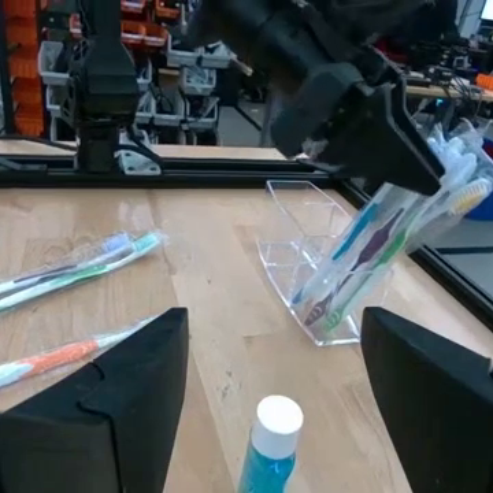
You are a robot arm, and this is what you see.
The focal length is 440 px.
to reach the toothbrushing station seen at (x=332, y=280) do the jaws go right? yes
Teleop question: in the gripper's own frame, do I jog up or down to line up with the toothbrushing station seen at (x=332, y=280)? down
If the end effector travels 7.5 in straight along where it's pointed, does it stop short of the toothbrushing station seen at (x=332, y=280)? yes
